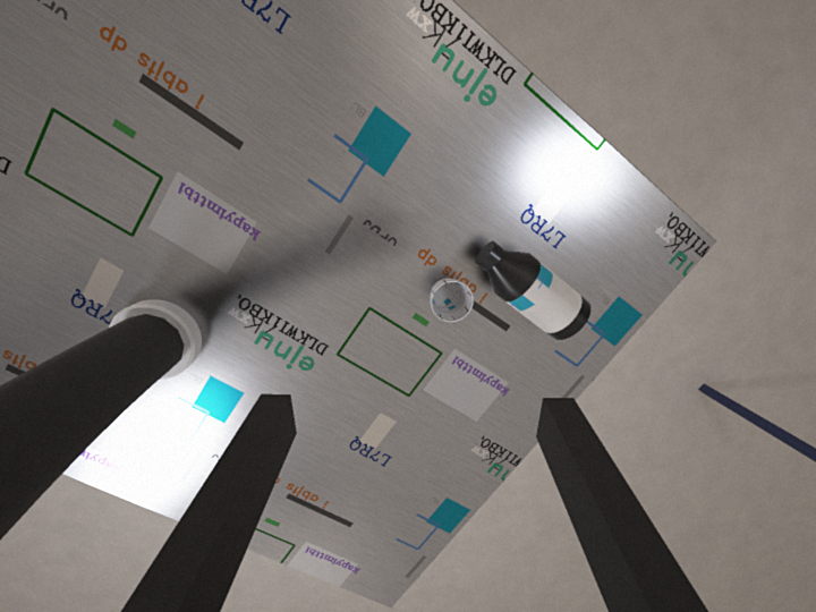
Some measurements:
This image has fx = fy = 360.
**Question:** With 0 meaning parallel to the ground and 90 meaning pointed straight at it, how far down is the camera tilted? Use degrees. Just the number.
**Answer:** 72

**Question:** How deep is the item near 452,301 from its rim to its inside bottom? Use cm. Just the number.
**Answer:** 3.6

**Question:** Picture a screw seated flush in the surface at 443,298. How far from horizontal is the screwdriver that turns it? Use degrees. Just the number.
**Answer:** 89

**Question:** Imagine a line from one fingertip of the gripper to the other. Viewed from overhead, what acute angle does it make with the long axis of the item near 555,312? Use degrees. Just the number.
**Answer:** 37

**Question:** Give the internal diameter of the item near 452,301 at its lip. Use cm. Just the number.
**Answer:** 4.4

